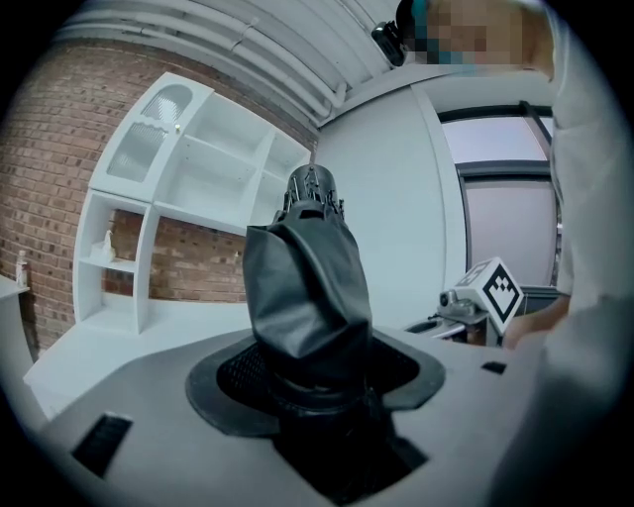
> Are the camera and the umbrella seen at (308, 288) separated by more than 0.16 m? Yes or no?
No.
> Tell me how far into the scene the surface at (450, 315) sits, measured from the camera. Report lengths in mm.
About 162 mm from the camera.
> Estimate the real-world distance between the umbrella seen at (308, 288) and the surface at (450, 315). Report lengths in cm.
That's roughly 22.4 cm.
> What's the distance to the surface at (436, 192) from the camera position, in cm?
Depth: 68.4 cm.
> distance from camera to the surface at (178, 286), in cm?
68.9 cm or so.
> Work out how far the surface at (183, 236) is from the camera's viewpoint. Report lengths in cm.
71.2 cm.
